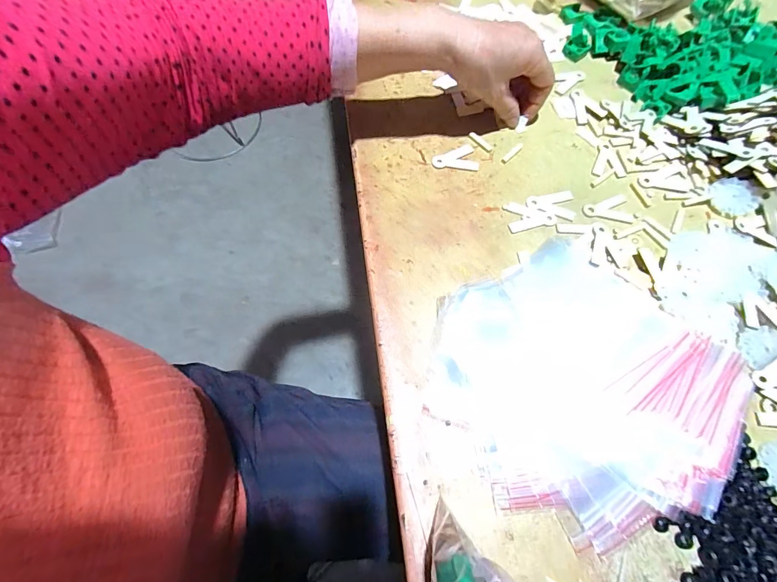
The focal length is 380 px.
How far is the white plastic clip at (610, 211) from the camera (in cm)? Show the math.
Endpoints: (582, 208), (635, 217)
Real size ≈ 5.1 cm
Size in the image = √((635 - 582)² + (217 - 208)²) = 54 px
Depth = focal length × real size / size in the image = 380 × 5.1 / 54 = 35.9 cm
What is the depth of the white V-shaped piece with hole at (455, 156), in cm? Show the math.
Endpoints: (431, 161), (479, 164)
Real size ≈ 4.9 cm
Size in the image = √((479 - 431)² + (164 - 161)²) = 48 px
Depth = focal length × real size / size in the image = 380 × 4.9 / 48 = 38.8 cm
